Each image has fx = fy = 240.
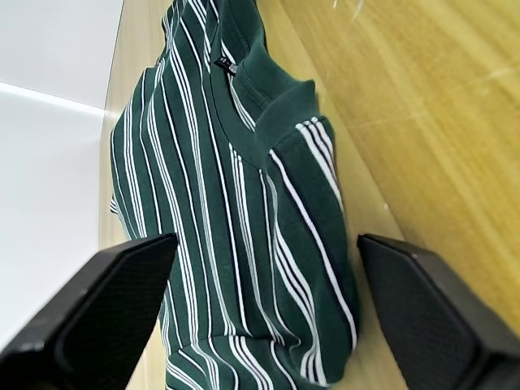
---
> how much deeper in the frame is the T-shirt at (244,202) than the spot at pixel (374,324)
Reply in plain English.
Around 5.2 centimetres, I think.
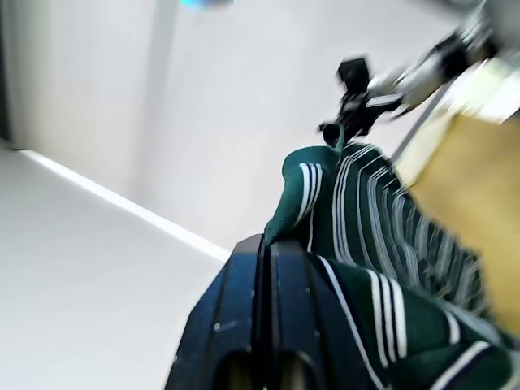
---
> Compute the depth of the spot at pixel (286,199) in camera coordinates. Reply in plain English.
9.5 centimetres, roughly.
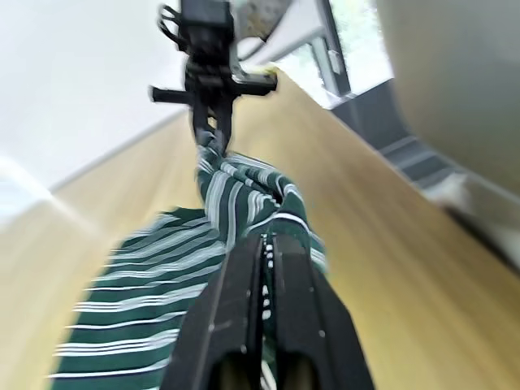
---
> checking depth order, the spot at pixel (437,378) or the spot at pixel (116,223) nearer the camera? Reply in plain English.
That's the spot at pixel (437,378).
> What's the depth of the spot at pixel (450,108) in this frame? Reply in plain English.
Its depth is about 12.1 centimetres.
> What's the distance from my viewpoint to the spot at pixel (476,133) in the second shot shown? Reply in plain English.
Roughly 54.9 centimetres from the viewpoint.
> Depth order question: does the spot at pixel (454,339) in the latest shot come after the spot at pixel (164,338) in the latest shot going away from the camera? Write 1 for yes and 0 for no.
0
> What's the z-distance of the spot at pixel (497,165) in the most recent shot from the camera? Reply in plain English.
That's 11.7 centimetres.
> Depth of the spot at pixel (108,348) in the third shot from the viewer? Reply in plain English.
It's about 19.4 centimetres away.
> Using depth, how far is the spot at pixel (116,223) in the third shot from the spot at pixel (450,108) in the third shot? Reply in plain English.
roughly 45.6 centimetres
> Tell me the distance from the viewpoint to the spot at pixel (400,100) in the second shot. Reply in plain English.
About 39.2 centimetres from the camera.
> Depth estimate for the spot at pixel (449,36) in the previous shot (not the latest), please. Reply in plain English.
Roughly 39.7 centimetres.
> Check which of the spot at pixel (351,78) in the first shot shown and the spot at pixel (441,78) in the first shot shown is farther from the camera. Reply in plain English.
The spot at pixel (351,78) in the first shot shown, by depth.
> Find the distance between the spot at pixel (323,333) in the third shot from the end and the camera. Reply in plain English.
I'd say 8.5 centimetres.
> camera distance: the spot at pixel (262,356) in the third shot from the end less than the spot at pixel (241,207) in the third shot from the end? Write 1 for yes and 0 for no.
1
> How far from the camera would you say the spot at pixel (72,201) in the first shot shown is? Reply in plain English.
Depth: 68.5 centimetres.
